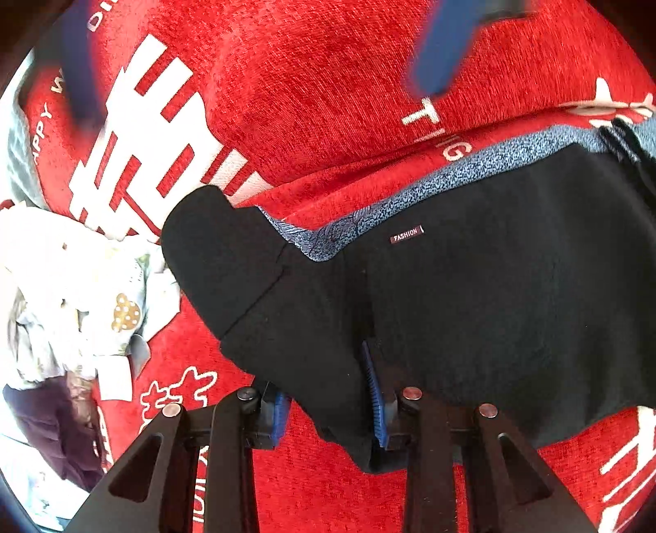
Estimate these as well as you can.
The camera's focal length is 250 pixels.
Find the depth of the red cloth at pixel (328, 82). It's 15 cm away.
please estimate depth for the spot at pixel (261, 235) It's roughly 8 cm from the lens.
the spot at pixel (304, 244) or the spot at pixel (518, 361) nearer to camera The spot at pixel (518, 361) is closer.
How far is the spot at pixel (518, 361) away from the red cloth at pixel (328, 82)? Straight line: 22 cm.
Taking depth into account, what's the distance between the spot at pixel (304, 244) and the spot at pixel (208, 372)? Around 15 cm, point to point.
